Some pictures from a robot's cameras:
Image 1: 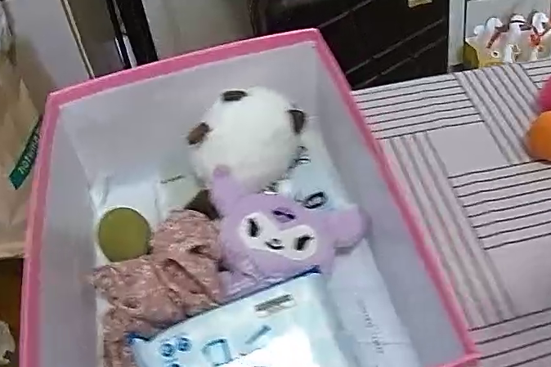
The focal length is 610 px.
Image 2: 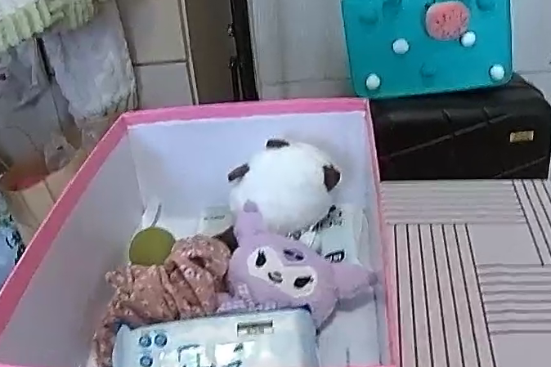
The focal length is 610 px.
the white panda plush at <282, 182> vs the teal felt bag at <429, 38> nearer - The white panda plush
